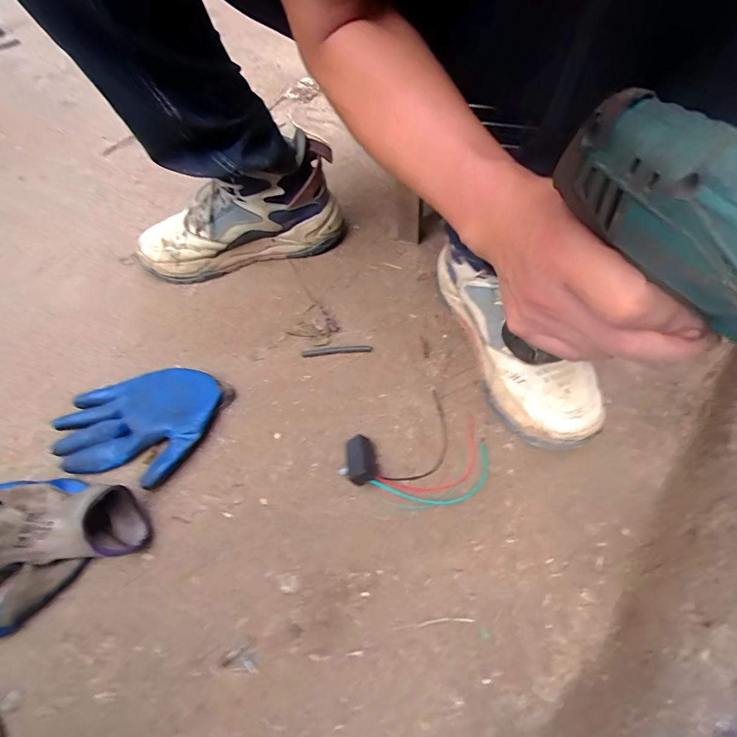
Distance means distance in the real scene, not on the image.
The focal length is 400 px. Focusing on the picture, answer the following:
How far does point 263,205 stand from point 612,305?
1.362 feet

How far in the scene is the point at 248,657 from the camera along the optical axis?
0.340 meters

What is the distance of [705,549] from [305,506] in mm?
330

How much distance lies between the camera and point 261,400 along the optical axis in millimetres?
461

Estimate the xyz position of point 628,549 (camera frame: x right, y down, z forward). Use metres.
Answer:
(0.234, 0.162, 0.361)

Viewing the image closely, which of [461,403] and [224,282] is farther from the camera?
[224,282]

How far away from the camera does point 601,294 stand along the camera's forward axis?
0.182 m

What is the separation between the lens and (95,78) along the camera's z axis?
0.334 m

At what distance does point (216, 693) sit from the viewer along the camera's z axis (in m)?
0.329

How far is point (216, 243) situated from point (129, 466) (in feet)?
0.950

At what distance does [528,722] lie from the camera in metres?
0.309

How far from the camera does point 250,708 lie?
324mm

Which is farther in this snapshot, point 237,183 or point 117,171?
point 117,171

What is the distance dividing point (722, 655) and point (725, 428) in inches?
7.64

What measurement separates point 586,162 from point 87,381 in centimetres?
57.1

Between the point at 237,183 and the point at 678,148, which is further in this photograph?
the point at 237,183

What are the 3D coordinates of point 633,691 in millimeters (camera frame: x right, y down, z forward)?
(180, 219, 273)

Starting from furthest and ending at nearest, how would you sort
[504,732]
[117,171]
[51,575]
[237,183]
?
[117,171]
[237,183]
[51,575]
[504,732]

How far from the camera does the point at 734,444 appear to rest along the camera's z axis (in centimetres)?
34.0

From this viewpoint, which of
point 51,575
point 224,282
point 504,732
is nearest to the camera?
point 504,732

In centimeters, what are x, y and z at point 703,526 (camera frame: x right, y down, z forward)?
(26.1, 12.3, 31.4)

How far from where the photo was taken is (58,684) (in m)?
0.340

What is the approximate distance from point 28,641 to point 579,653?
0.473 m
